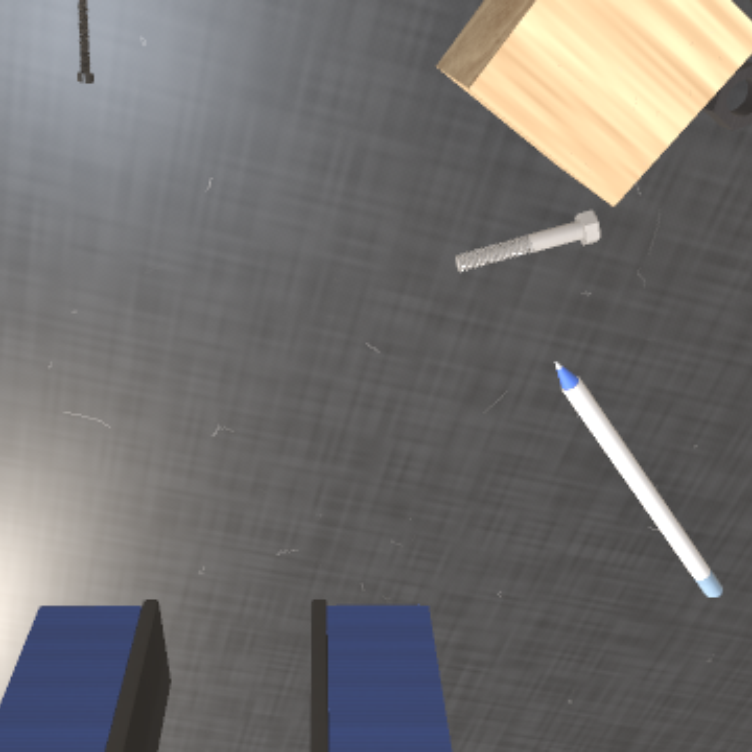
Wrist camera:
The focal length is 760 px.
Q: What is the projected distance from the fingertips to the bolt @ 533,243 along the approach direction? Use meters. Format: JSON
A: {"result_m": 0.159}
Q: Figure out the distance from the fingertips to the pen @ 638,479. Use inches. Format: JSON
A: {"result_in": 8.9}
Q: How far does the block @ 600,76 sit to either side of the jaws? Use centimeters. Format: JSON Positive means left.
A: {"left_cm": -7.6}
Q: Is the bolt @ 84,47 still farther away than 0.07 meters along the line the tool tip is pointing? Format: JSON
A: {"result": true}
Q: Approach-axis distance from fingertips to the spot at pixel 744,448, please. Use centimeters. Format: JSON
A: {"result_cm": 16.3}
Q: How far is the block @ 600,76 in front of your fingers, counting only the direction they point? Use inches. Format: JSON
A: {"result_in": 4.8}
